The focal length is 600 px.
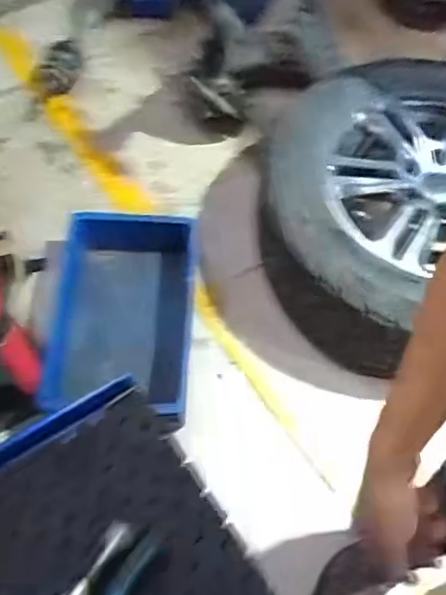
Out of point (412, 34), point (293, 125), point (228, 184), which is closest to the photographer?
point (293, 125)

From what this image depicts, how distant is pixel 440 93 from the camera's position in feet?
4.20

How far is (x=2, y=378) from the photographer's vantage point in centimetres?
121.1

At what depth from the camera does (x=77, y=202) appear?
4.793 ft

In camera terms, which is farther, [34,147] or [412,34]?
[412,34]

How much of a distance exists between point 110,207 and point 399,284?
0.75 metres

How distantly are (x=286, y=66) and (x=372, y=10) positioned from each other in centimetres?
44.9

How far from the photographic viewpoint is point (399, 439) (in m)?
0.45

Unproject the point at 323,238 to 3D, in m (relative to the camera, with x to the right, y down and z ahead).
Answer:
(0.187, -0.108, 1.111)

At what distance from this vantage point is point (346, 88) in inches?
50.13

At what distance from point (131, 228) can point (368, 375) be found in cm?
58.4

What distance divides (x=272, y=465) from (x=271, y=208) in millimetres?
592

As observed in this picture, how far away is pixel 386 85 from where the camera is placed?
4.238ft

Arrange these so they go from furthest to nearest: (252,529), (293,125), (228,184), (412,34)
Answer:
1. (412,34)
2. (228,184)
3. (293,125)
4. (252,529)

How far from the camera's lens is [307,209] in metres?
1.13

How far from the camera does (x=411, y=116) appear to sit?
4.177 ft

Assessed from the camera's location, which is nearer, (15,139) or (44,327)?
(44,327)

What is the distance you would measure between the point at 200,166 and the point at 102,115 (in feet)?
0.94

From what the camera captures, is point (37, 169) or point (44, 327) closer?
point (44, 327)

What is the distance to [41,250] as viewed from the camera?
4.479 ft

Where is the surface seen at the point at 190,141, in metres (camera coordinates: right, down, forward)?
(-0.080, -0.381, 1.494)

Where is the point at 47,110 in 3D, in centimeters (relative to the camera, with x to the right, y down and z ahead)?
(-42.8, -45.7, 150.7)

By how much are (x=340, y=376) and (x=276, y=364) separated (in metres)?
0.14
